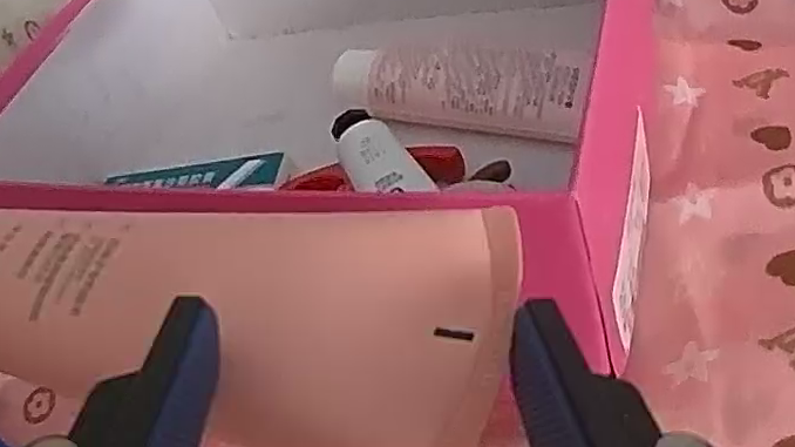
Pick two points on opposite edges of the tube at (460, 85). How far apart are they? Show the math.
Actual span ≈ 3.8 cm
Opposite edges: (455, 126), (465, 46)
Apparent span = sqrt((465 - 455)^2 + (126 - 46)^2) = 81 px
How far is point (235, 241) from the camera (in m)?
0.138
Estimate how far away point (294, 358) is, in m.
0.120
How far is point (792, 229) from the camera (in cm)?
23.5
